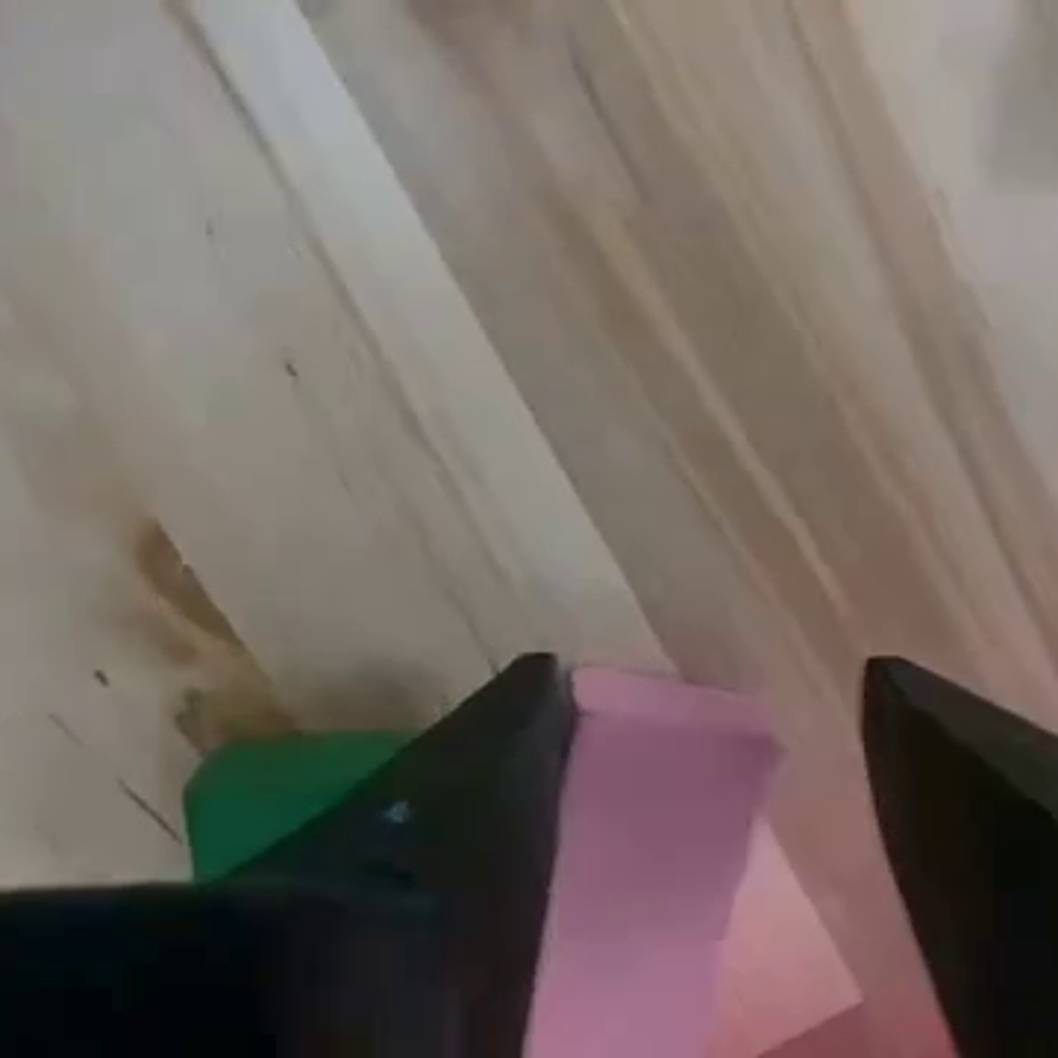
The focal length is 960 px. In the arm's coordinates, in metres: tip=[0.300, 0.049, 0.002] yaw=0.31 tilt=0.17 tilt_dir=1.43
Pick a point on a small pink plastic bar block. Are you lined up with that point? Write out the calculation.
Small pink plastic bar block: pixel (645, 853)
Spot straight below the gripper: (725, 662)
Gap right in the picture ≈ -0.011 m
Gap up in the picture ≈ -0.020 m
Picture right, in the arm's axes = (cos(yaw), sin(yaw)) = (cos(0.31), sin(0.31)) = (0.952, 0.305)
Picture up, in the arm's axes = (-sin(yaw), cos(yaw)) = (-0.305, 0.952)
Move = gap right * picture right + gap up * picture up = -0.011 * (0.952, 0.305) + (-0.020) * (-0.305, 0.952) = (-0.004, -0.022) m
Target = tip + move = (0.300, 0.049) + (-0.004, -0.022) = (0.296, 0.027) m
Length of the move = sqrt((-0.004)^2 + (-0.022)^2) = 0.022 m
Lined up (within 0.02 m)? 0.022 >= 0.02, so no
